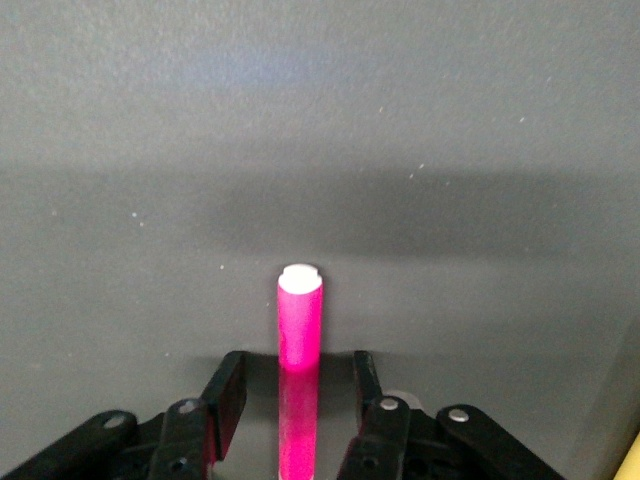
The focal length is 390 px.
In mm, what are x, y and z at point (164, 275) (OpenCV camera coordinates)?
(-60, 12, 147)

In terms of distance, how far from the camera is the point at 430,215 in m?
0.140

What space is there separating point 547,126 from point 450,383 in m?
0.107

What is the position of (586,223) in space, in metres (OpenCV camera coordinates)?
(0.096, -0.008, 0.140)

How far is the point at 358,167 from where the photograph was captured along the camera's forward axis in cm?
13.4

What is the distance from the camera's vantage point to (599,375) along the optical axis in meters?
0.162

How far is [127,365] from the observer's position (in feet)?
0.528

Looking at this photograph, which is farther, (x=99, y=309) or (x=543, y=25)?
(x=99, y=309)

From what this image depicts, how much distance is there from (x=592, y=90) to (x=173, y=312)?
0.168 meters

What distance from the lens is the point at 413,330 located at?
155 millimetres

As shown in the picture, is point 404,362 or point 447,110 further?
point 404,362

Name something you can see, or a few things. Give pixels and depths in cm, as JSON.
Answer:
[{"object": "pink marker", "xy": [298, 331], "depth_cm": 14.2}]

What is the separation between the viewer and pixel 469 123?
129mm

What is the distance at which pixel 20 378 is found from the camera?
0.163 meters

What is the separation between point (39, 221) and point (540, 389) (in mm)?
210

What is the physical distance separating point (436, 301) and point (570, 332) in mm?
58

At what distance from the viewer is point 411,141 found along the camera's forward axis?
0.131m
